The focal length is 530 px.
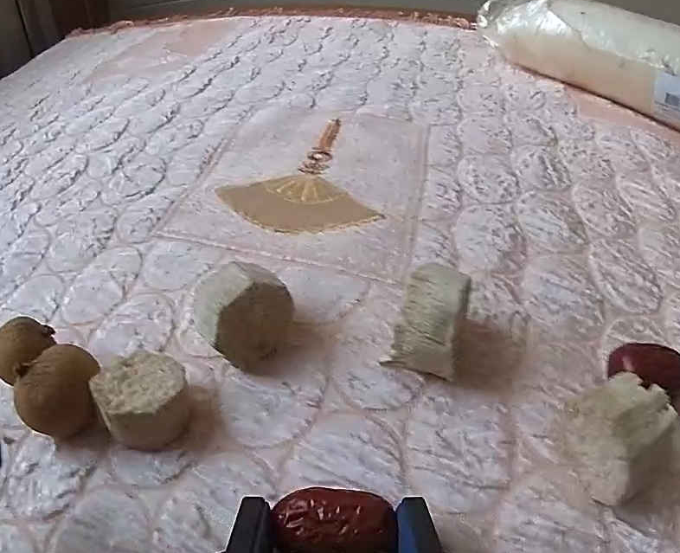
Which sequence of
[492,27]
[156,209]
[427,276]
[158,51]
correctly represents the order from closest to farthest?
[427,276]
[156,209]
[492,27]
[158,51]

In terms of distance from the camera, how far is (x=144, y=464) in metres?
0.14

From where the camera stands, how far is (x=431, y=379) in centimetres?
15.5

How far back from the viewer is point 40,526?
0.391ft

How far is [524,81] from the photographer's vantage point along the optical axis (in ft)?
1.11

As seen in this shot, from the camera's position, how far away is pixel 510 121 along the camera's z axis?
11.45 inches

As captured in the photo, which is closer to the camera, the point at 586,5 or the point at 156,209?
the point at 156,209

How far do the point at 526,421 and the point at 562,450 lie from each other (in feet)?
0.04

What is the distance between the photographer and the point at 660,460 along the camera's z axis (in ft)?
0.36

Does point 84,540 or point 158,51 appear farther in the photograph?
point 158,51

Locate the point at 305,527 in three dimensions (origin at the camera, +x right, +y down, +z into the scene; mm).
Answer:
(-7, 55, 108)

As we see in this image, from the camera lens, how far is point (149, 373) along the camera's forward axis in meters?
0.14

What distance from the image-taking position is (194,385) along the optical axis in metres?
0.16

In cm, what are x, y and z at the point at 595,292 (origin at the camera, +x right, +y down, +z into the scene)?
(9.5, 0.2, 18.3)

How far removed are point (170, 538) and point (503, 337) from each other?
0.12m

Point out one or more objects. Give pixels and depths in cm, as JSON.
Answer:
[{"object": "wrinkled red jujube", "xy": [334, 528], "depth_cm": 10.8}]

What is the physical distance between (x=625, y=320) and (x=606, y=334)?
13 mm

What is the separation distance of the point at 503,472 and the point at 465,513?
17 mm
